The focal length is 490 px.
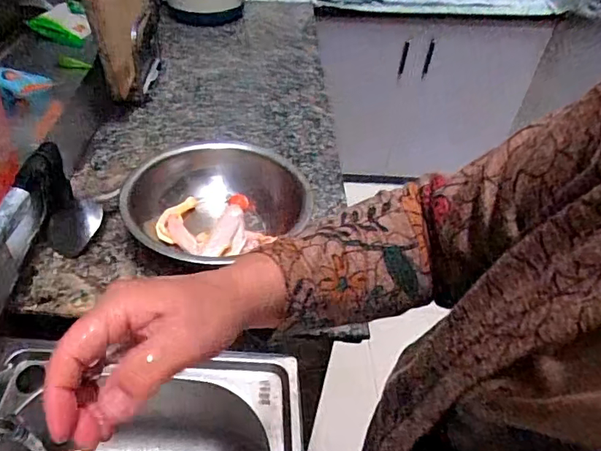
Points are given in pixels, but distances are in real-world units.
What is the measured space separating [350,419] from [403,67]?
118.1cm

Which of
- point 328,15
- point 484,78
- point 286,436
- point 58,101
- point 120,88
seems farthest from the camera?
point 484,78

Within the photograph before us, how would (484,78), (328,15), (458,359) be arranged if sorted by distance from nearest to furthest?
(458,359), (328,15), (484,78)

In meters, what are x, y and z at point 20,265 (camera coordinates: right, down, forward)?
(-0.401, 0.059, 0.646)

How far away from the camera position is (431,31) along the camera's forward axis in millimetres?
1726

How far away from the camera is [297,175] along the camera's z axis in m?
0.77

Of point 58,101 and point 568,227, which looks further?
point 58,101

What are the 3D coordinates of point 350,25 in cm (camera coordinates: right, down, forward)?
(16.0, -66.7, 164.3)

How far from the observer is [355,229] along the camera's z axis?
37.1 centimetres

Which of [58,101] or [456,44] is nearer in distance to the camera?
[58,101]

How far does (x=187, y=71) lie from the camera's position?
116.9cm

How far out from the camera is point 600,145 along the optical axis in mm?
271

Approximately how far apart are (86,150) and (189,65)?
0.42 metres

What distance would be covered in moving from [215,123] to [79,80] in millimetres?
289

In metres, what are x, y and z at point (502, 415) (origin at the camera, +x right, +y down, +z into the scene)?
(0.095, 0.091, 0.260)

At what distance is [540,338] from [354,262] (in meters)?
0.13

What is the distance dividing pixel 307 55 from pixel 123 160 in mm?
618

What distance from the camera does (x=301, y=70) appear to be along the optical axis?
1203 millimetres

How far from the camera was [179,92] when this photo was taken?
108.6 centimetres

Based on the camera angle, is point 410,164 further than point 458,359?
Yes

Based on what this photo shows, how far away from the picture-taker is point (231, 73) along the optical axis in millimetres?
1169

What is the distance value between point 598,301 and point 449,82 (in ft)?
5.86

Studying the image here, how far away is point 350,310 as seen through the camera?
1.219 ft
